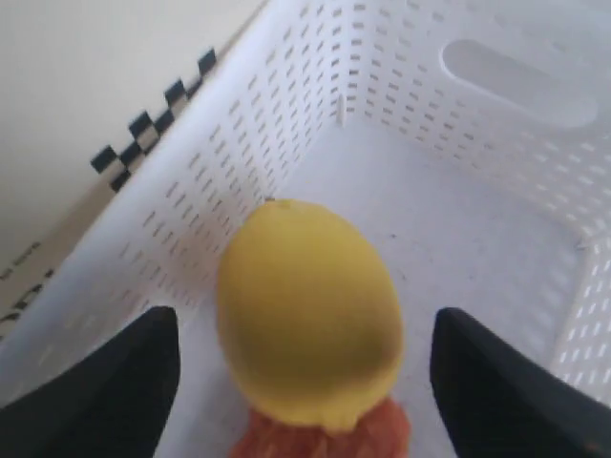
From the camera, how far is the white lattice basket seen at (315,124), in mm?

206 mm

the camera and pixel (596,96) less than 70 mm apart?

no

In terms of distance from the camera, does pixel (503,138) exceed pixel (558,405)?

yes

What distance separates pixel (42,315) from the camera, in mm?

108 mm

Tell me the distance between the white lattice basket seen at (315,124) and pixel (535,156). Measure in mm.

88 mm

